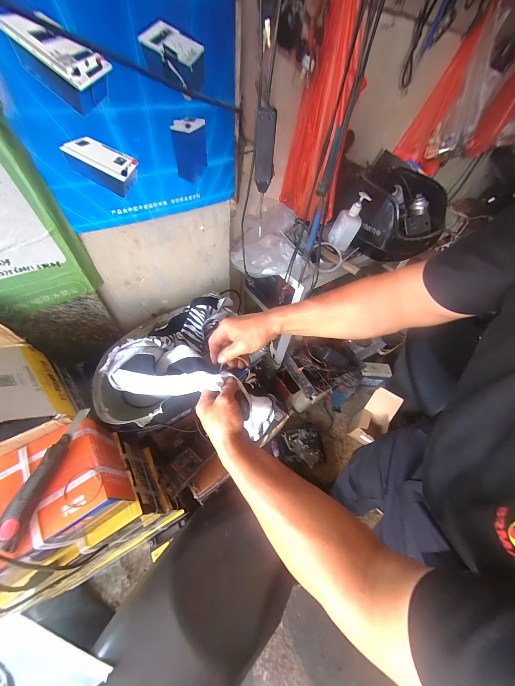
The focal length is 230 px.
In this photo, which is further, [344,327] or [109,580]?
[109,580]

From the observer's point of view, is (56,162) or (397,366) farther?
(397,366)

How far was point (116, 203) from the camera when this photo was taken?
1.449 feet

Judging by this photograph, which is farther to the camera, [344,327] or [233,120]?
[233,120]

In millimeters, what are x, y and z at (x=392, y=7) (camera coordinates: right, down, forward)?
(353, -875, 593)

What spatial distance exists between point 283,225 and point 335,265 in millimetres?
270

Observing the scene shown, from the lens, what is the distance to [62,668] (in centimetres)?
49.0

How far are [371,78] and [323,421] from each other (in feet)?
4.571

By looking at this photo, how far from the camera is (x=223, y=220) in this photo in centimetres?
61.9

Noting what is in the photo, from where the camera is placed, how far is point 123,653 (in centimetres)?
51.2

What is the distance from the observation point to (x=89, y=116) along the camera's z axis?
0.344 metres

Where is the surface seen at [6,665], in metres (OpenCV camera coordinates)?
(-0.564, 0.724, 0.511)

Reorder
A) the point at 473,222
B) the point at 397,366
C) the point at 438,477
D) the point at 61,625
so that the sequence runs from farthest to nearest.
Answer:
1. the point at 473,222
2. the point at 397,366
3. the point at 61,625
4. the point at 438,477

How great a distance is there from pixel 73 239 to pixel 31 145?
0.143m

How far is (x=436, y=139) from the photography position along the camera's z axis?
0.941 m

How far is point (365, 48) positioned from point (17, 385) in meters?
0.840

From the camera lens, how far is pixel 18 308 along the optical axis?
460mm

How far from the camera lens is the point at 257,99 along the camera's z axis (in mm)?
560

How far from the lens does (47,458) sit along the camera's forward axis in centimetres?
36.6

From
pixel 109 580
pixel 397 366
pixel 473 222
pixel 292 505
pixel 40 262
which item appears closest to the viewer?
pixel 292 505

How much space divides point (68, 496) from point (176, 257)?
54.2 cm

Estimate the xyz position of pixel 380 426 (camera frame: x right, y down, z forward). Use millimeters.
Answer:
(645, 436, 1189)

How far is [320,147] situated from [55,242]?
744mm
